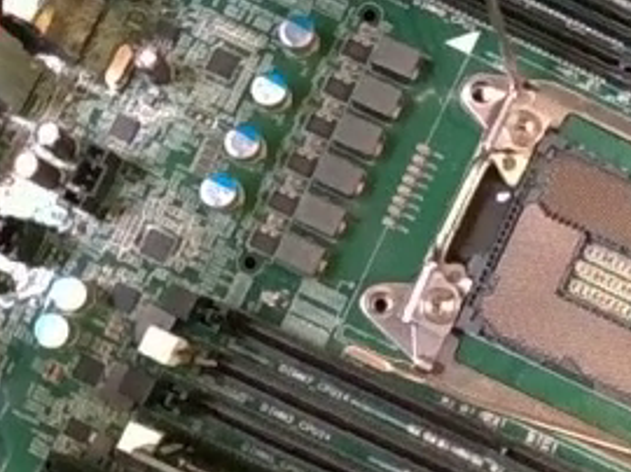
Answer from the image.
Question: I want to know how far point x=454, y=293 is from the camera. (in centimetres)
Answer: ~21.2 cm.

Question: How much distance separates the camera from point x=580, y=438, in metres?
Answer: ~0.197 m.

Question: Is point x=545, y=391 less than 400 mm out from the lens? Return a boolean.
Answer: True

